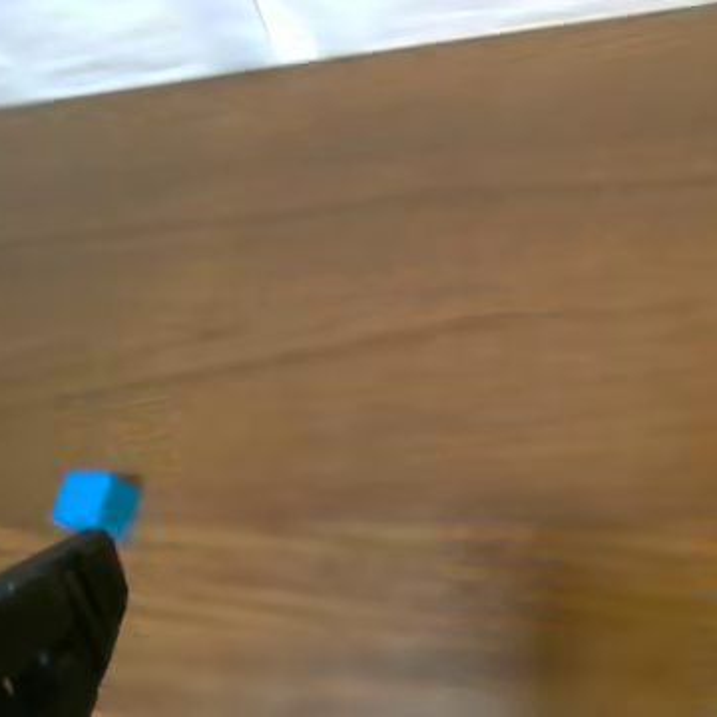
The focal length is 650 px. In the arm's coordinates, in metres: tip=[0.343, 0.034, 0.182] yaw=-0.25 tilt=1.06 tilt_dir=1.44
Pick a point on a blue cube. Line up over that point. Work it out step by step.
Blue cube: at (98, 500)
Going straight down, the gripper lands at: (531, 692)
Error right in the picture ≈ -0.205 m
Error up in the picture ≈ 0.081 m
Picture right, in the arm's axes = (cos(yaw), sin(yaw)) = (cos(-0.25), sin(-0.25)) = (0.969, -0.247)
Picture up, in the arm's axes = (-sin(yaw), cos(yaw)) = (0.247, 0.969)
Move = error right * picture right + error up * picture up = -0.205 * (0.969, -0.247) + 0.081 * (0.247, 0.969) = (-0.179, 0.129) m
Target = tip + move = (0.343, 0.034) + (-0.179, 0.129) = (0.164, 0.163) m
Length of the move = sqrt((-0.179)^2 + 0.129^2) = 0.221 m
Lined up to begin with (within 0.02 m)? 0.221 >= 0.02, so no
